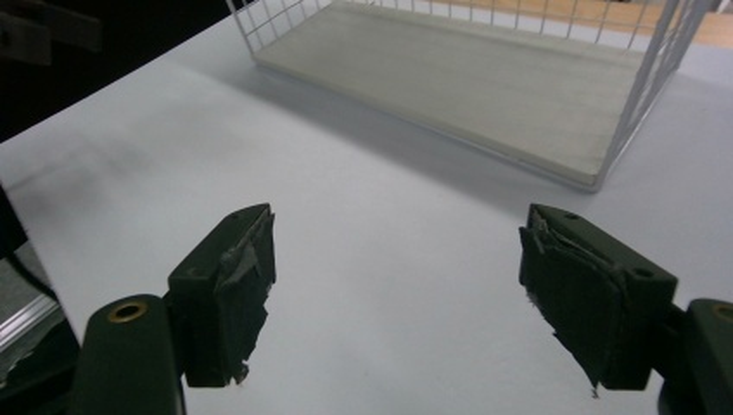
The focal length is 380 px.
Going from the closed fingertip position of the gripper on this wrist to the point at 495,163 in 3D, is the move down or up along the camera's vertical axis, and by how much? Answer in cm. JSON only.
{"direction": "up", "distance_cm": 4.0}

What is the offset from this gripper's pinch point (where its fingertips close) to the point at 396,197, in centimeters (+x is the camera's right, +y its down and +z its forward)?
(1.5, -1.3, 17.4)

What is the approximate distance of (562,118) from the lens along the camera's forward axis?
28.5cm

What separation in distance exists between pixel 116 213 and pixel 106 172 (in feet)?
0.228

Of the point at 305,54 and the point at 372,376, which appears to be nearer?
the point at 372,376

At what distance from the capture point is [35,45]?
231 mm

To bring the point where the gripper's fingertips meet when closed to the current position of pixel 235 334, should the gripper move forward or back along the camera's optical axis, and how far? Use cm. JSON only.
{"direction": "back", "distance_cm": 3.9}

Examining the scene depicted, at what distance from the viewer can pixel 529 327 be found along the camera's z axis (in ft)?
0.685

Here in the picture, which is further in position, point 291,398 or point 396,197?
point 396,197

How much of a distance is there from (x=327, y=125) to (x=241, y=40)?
24.9cm

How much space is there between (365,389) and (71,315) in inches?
8.97

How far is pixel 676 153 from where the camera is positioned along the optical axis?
260mm

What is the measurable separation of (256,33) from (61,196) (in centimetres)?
29.7

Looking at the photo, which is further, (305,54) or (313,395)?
(305,54)

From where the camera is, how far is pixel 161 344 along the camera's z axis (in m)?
0.058

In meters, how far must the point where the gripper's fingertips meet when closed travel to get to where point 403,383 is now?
0.128

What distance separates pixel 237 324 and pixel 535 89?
1.040ft

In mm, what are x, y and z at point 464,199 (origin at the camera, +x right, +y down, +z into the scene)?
(71, -5, 273)

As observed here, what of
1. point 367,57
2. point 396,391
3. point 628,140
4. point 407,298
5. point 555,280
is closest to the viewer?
point 555,280

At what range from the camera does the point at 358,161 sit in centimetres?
32.0

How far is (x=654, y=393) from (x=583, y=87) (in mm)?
228

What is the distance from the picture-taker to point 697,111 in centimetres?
27.9

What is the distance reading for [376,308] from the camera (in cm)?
23.4

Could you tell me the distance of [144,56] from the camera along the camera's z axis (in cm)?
62.1

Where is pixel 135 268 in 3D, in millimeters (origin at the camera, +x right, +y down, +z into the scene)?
(-180, 48, 292)

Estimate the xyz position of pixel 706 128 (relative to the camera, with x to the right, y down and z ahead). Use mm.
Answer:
(243, -56, 267)

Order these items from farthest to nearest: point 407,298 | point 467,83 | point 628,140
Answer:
point 467,83, point 628,140, point 407,298
